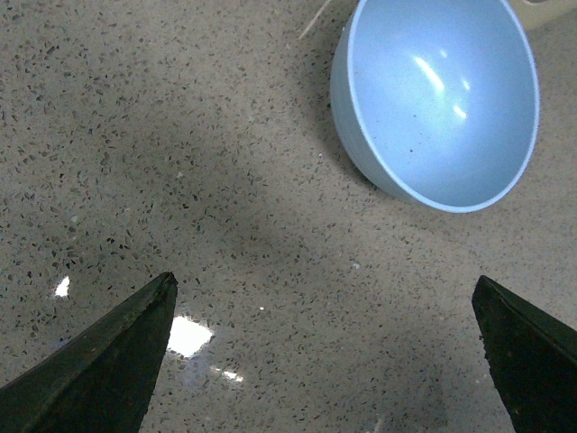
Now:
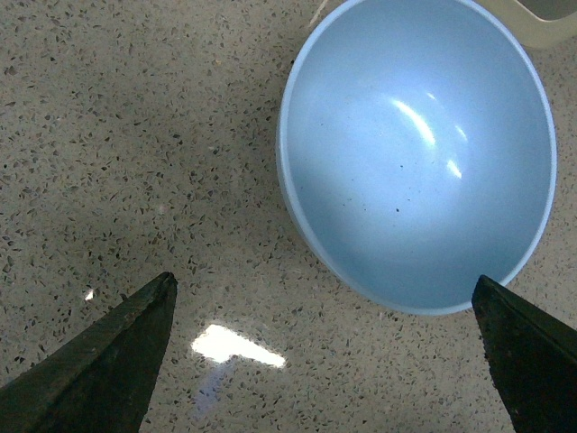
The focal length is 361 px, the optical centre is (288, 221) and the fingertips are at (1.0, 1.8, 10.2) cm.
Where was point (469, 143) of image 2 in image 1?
[471, 93]
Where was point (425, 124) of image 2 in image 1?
[437, 77]
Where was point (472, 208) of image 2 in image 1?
[473, 146]
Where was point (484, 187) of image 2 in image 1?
[482, 128]
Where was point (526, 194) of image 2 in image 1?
[515, 133]
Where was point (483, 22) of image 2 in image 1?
out of view
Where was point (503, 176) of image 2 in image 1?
[497, 118]
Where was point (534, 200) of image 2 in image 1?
[521, 138]
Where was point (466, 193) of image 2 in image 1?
[468, 134]
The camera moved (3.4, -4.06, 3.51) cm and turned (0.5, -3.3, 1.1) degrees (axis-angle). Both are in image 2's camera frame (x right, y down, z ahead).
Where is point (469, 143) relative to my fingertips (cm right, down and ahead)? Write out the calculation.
Same point in image 1: (471, 93)
Lens distortion: small
Without the rotation = (471, 93) rotated by (-0.5, 3.3, -1.1) degrees = (495, 89)
Parallax in y = 89 - 143 = -54 px
Pixels from centre = 89 - 221 = -132 px
Depth = (focal length * move down - pixels from centre * move ahead) / parallax = (361 * (-4.06) - (-132) * 3.51) / (-54) = (-1465.66 - (-463.32)) / (-54) = -1002.34 / (-54) = 18.6 cm
Right of the camera = (x - centre x) * depth / focal length = (469 - 288) * 18.6 / 361 = 9.3 cm
Down from the camera = (y - centre y) * depth / focal length = (143 - 221) * 18.6 / 361 = -4.0 cm
From the fingertips = (right, down, depth) - fingertips = (9.3, -4.0, 18.6) - (1.0, 1.8, 10.2) = (8.3, -5.8, 8.4) cm
Between the fingers? no
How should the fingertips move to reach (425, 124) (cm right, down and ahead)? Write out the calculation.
Same point in image 1: (437, 77)
Lens distortion: small
Without the rotation = (437, 77) rotated by (-0.5, 3.3, -1.1) degrees = (459, 74)
Parallax in y = 74 - 124 = -50 px
Pixels from centre = 74 - 221 = -147 px
Depth = (focal length * move down - pixels from centre * move ahead) / parallax = (361 * (-4.06) - (-147) * 3.51) / (-50) = (-1465.66 - (-515.97)) / (-50) = -949.69 / (-50) = 19.0 cm
Right of the camera = (x - centre x) * depth / focal length = (425 - 288) * 19.0 / 361 = 7.2 cm
Down from the camera = (y - centre y) * depth / focal length = (124 - 221) * 19.0 / 361 = -5.1 cm
From the fingertips = (right, down, depth) - fingertips = (7.2, -5.1, 19.0) - (1.0, 1.8, 10.2) = (6.2, -6.9, 8.8) cm
Between the fingers? no
